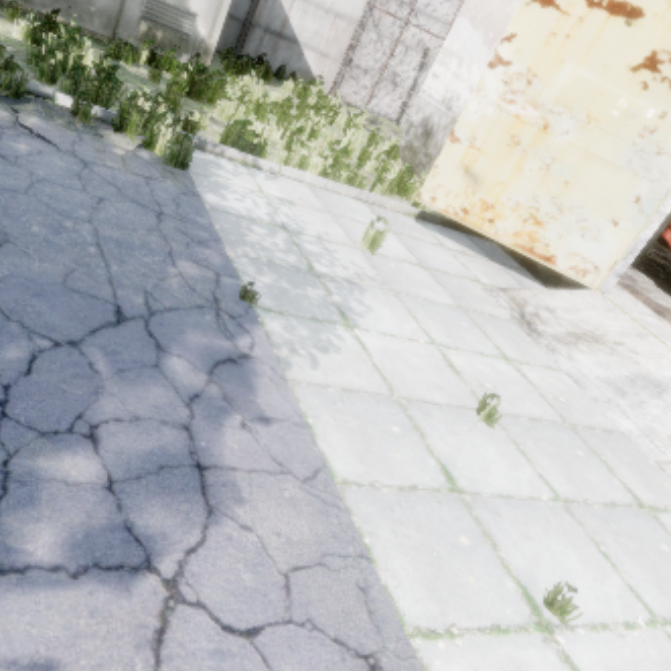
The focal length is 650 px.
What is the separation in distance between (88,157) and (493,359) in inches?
186

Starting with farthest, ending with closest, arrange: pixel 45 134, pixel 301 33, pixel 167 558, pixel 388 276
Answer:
pixel 301 33 → pixel 388 276 → pixel 45 134 → pixel 167 558

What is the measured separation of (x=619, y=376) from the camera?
301 inches

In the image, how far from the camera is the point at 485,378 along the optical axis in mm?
6339

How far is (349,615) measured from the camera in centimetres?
315

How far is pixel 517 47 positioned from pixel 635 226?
9.22ft

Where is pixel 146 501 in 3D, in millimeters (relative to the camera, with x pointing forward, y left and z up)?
(3149, 951, -834)

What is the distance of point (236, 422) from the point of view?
4.01m

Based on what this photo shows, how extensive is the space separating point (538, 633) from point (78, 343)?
317 cm

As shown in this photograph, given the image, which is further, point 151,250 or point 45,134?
point 45,134

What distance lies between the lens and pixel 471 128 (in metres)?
9.02

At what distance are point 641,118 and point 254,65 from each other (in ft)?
31.9

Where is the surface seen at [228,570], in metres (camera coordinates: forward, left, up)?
(3.03, 0.52, -1.12)

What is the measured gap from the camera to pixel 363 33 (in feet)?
55.3

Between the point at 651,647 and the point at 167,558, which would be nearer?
the point at 167,558

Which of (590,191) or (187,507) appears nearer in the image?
(187,507)

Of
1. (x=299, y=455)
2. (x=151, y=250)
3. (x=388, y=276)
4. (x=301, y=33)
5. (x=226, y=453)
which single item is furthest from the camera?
(x=301, y=33)

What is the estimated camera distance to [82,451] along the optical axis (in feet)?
10.6

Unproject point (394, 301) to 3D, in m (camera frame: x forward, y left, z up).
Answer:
(7.01, -0.59, 0.36)

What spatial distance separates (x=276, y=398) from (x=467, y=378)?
235 centimetres

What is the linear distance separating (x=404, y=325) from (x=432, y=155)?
25.0ft

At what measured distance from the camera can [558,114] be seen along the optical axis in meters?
8.77

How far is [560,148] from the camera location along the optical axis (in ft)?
29.3
